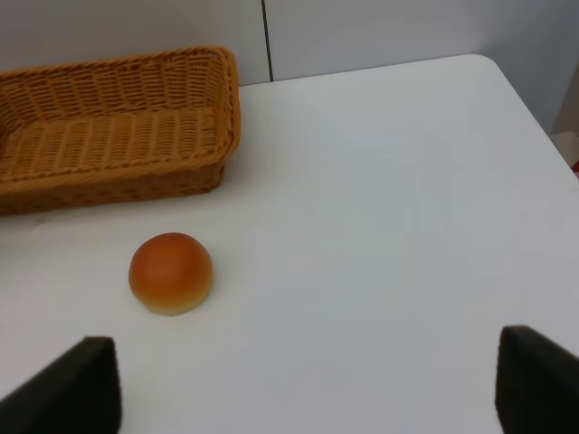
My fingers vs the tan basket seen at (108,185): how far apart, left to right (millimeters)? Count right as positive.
-170

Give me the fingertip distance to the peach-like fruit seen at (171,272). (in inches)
12.5

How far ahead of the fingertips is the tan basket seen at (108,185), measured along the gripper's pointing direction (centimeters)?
38.3

